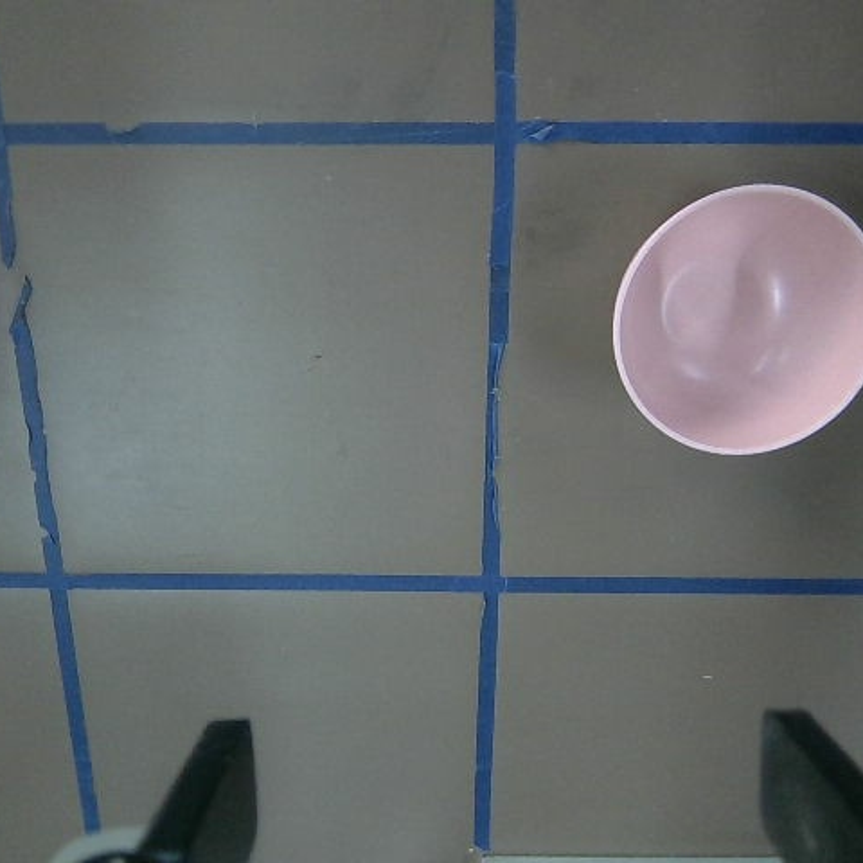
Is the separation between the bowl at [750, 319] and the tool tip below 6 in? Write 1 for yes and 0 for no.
0
